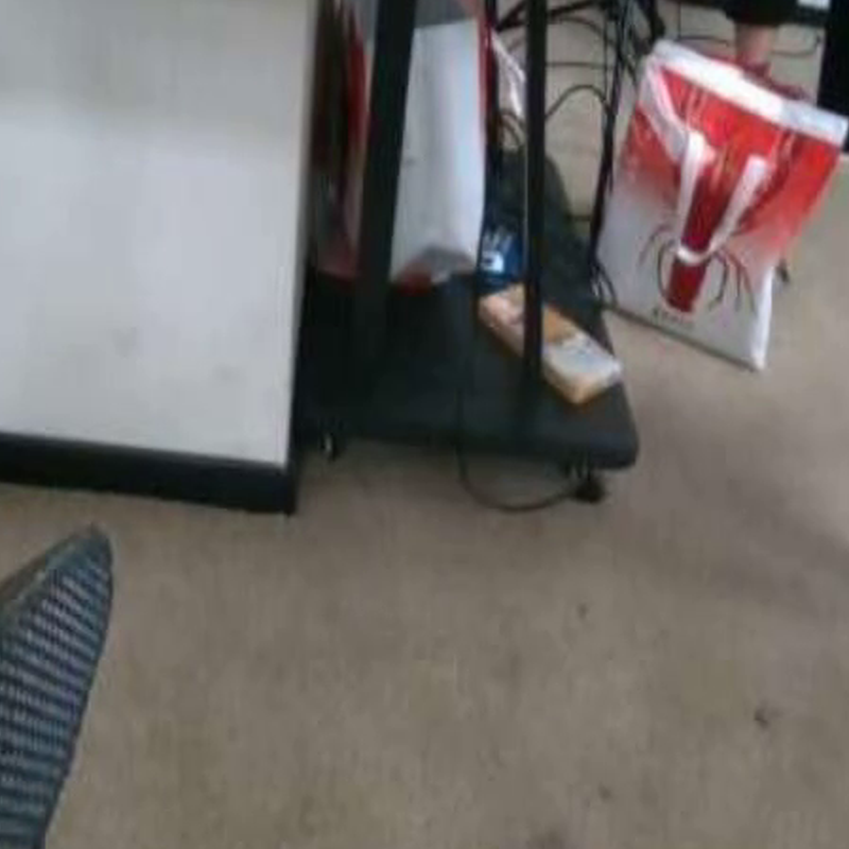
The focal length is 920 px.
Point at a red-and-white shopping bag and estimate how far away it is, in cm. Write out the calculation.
Position in the image: (727, 161)
Endpoints: (617, 170), (797, 235)
Apparent size = √((797 − 617)² + (235 − 170)²) = 191 px
Real size ≈ 25.9 cm
Distance from the camera = focal length × real size / apparent size = 920 × 25.9 / 191 = 124.8 cm
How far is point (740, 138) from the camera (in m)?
1.267
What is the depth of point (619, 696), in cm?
92.0
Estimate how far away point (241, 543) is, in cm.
98.0
